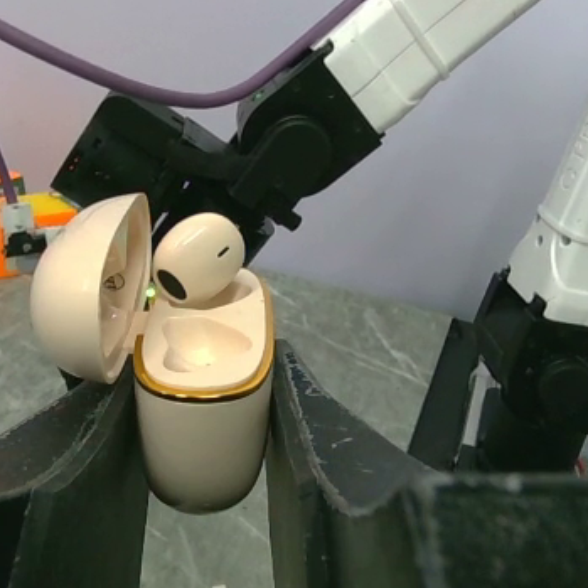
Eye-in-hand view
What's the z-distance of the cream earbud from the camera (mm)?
Looks like 120 millimeters.

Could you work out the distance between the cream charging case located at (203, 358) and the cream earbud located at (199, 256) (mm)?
roughly 19 millimeters

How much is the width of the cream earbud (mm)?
Around 14 millimeters, I'd say.

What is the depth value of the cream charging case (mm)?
The camera is 111 millimeters from the cream charging case.

